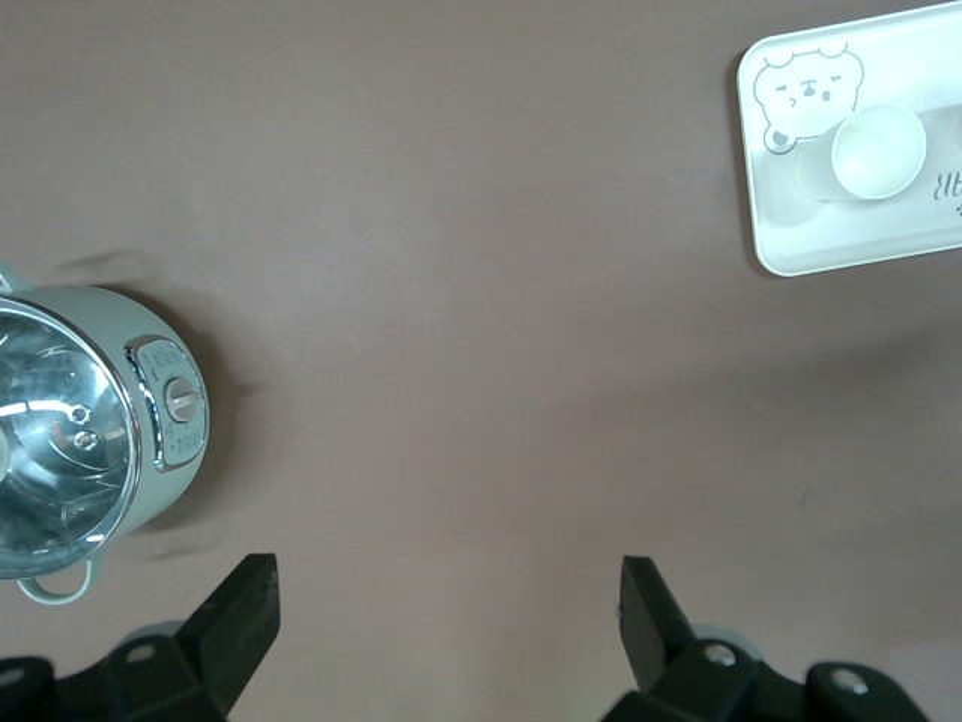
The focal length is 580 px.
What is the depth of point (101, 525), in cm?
49.1
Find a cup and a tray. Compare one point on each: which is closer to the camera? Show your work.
Cup: pixel (880, 149), depth ≈ 48.7 cm
Tray: pixel (797, 241), depth ≈ 56.5 cm
Depths: 48.7 < 56.5
Closer to the camera: cup
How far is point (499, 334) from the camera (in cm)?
58.6
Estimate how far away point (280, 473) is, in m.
0.611
